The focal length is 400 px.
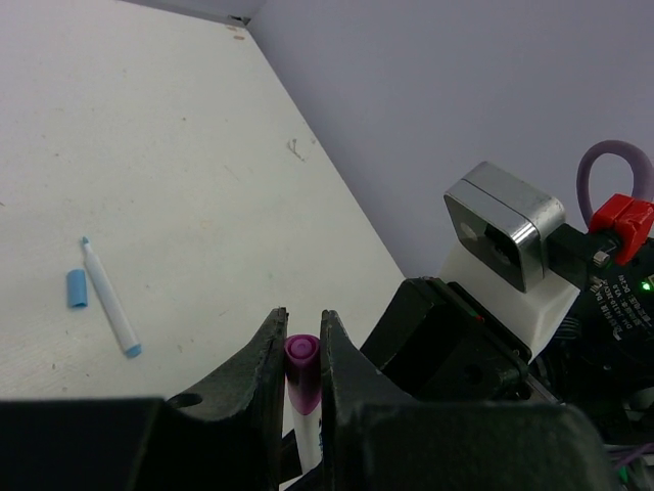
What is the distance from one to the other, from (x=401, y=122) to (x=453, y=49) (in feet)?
0.470

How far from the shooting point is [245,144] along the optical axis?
584 mm

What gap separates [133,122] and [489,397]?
1.510 ft

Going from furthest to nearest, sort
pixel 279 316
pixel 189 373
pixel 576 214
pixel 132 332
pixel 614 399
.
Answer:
pixel 576 214 > pixel 189 373 > pixel 132 332 > pixel 614 399 > pixel 279 316

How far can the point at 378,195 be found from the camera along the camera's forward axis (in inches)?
31.06

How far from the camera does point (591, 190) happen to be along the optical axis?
610mm

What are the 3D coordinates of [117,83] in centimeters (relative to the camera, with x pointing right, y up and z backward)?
(-25.1, 19.2, -45.8)

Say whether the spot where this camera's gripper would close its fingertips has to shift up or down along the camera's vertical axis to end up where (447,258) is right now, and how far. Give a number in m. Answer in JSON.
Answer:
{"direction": "up", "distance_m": 0.020}

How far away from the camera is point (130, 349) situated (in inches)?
12.95

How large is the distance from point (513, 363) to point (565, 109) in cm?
59.5

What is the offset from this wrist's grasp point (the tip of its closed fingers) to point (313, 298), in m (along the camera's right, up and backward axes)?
(-0.019, -0.042, -0.387)

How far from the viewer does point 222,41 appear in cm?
66.5

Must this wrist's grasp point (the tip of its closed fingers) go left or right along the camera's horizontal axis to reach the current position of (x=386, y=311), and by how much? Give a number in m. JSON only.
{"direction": "right", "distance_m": 0.033}

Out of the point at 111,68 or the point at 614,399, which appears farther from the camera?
the point at 111,68

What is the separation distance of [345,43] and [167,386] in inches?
25.63

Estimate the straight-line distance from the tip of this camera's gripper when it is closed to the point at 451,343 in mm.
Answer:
69

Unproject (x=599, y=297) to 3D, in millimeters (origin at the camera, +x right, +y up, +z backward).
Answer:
(130, -24, -193)

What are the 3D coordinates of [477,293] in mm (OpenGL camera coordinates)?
(66, -20, -183)

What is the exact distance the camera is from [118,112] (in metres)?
0.440

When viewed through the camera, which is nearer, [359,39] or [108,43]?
[108,43]

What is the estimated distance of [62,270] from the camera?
0.325 m

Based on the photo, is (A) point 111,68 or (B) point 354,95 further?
(B) point 354,95

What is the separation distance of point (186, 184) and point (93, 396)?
9.82 inches

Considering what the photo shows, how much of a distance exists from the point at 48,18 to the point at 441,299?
51.6 cm

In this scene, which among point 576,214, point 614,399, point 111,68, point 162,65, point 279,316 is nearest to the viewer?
point 279,316

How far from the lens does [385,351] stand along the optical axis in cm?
18.1

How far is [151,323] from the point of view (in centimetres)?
35.9
